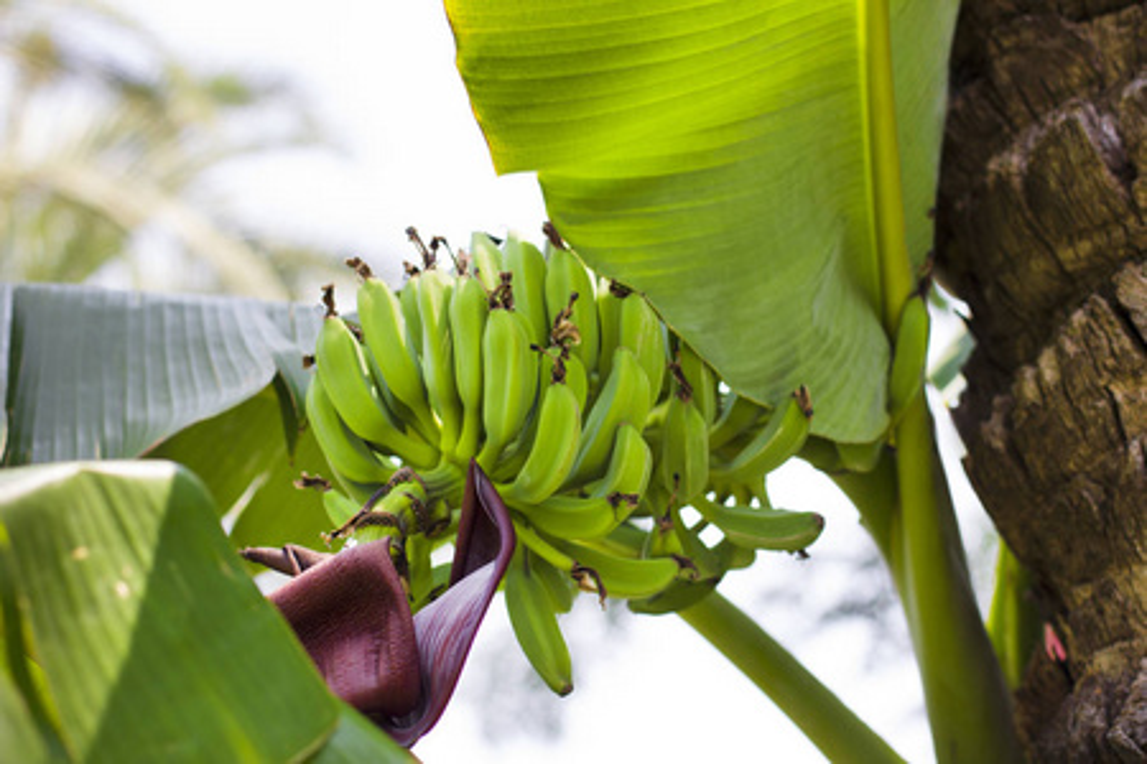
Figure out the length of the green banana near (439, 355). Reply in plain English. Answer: Based on the photo, the length of the green banana near (439, 355) is estimated at 13.7 cm.
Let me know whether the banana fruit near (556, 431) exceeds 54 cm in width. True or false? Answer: false
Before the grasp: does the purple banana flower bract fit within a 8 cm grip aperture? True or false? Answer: false
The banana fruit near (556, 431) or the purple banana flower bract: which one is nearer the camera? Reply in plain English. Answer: Comparing the banana fruit near (556, 431) and the purple banana flower bract, the smaller distance from the camera belongs to the purple banana flower bract.
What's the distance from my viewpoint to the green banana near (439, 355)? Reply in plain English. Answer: The picture puts the green banana near (439, 355) at a depth of 126.1 cm.
